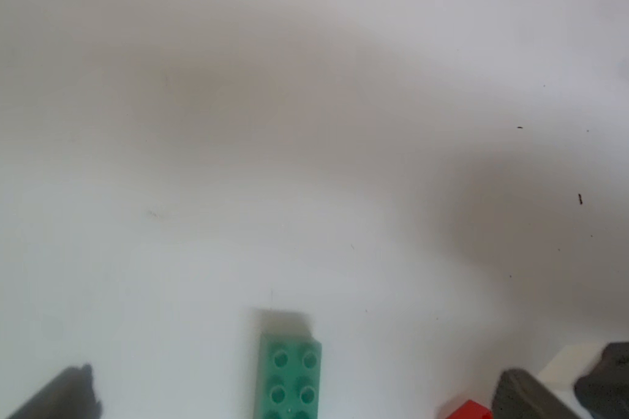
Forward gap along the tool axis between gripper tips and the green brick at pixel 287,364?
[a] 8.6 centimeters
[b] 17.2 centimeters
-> [a] 8.6 centimeters
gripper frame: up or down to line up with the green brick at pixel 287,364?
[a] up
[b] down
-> [b] down
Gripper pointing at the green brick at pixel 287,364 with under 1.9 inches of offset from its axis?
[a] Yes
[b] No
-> [b] No
